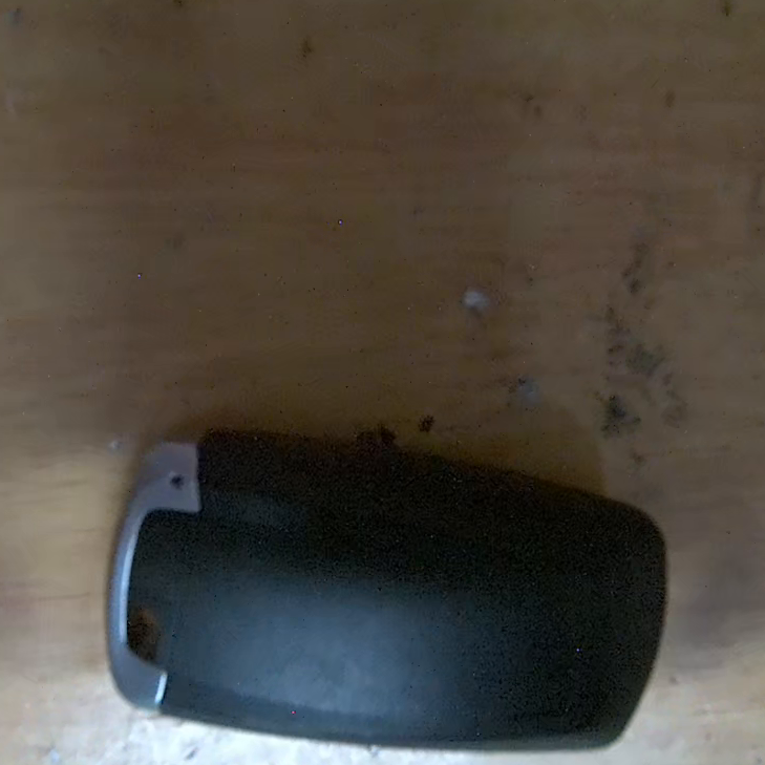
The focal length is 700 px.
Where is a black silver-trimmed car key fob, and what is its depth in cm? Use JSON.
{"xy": [373, 594], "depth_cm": 9.0}
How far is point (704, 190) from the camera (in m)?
0.09
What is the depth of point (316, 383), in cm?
10.0
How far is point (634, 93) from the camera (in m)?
0.09
